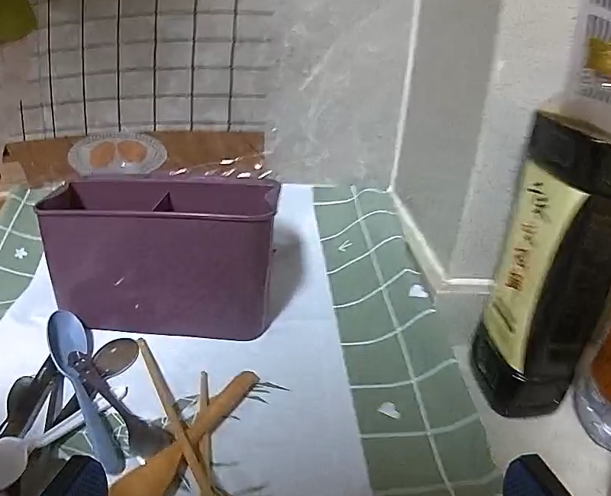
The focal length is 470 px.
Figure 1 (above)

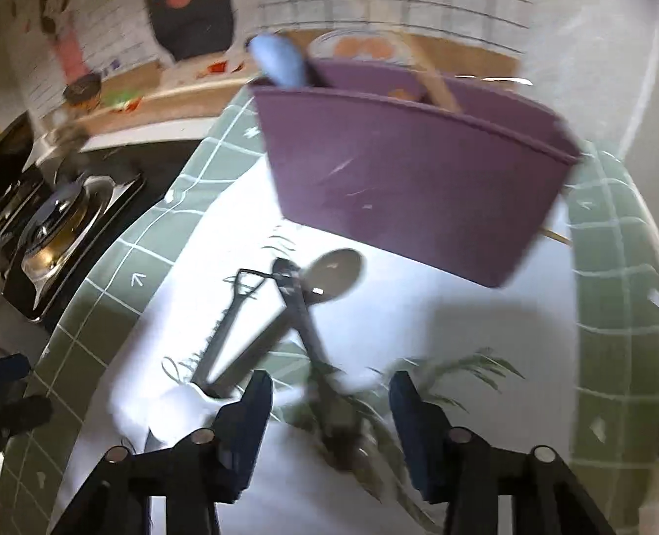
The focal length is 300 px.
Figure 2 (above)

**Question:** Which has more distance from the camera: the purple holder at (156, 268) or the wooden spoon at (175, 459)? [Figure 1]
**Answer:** The purple holder.

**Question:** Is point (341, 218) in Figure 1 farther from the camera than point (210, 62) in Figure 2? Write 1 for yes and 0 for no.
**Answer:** 1

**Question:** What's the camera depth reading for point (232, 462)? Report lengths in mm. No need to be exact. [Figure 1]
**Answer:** 262 millimeters.

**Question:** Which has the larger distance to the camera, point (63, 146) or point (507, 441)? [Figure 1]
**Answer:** Point (63, 146).

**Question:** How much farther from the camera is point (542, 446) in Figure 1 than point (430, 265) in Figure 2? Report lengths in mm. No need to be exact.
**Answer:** 91 millimeters.

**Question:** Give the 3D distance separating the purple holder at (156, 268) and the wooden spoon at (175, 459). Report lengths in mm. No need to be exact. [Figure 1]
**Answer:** 145 millimeters.

